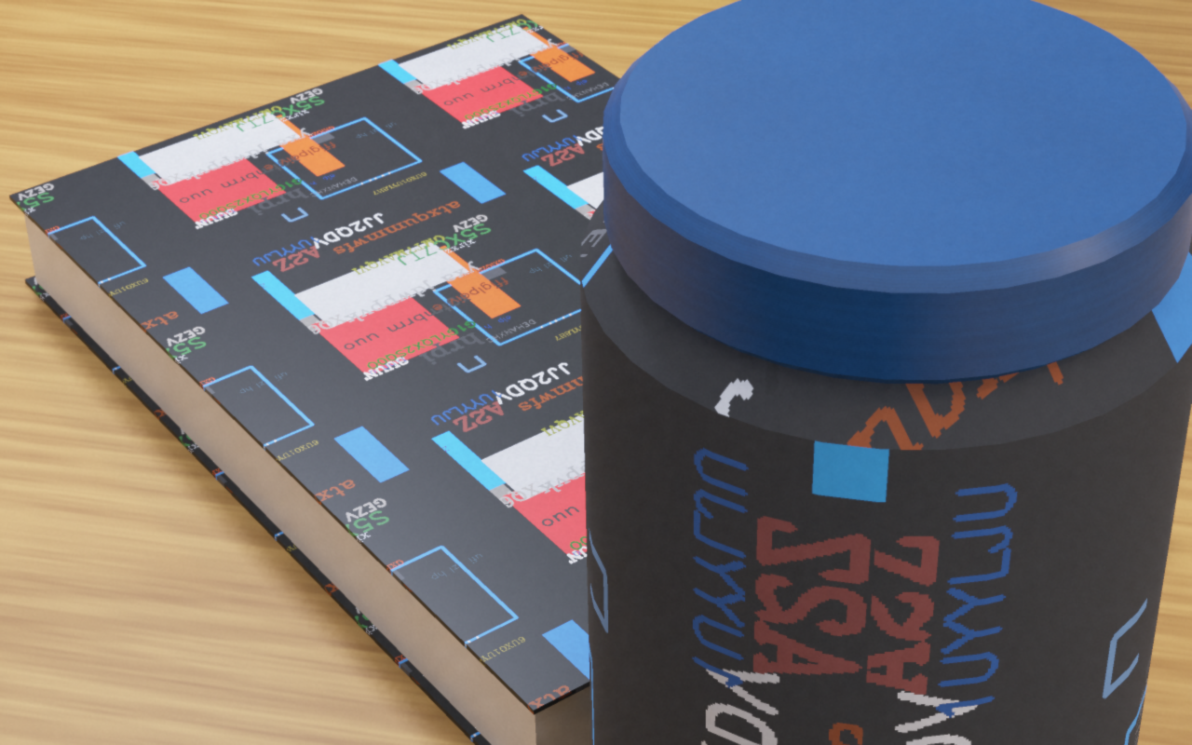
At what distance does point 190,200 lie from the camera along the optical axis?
46.0 cm

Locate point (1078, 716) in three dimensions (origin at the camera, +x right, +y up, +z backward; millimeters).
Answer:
(57, -41, -291)

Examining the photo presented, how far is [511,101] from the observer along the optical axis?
48.8 cm

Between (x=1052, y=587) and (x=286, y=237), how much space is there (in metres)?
0.211

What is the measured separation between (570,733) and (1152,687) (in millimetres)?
92

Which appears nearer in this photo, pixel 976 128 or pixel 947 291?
pixel 947 291

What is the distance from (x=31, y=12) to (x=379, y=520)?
231 mm

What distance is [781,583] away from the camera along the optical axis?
27.3 centimetres

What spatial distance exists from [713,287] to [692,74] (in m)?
0.035

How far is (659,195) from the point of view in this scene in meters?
0.263

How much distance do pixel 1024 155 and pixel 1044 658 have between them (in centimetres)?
5.8

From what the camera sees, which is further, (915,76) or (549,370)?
(549,370)

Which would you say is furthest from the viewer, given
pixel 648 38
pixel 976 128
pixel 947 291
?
pixel 648 38

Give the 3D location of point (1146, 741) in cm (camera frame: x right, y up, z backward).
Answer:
(8.3, -5.6, -37.0)

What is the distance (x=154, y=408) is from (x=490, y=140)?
86 mm

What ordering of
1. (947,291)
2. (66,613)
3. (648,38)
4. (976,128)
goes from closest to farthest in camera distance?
(947,291) < (976,128) < (66,613) < (648,38)

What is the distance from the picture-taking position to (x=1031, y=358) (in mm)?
257

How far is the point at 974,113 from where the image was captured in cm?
27.5

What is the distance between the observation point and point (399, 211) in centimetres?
45.5

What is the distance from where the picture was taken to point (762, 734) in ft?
0.944

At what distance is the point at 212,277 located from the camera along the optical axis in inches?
17.28

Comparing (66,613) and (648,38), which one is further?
(648,38)

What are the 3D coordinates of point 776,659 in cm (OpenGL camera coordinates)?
(2.1, -3.3, -28.0)
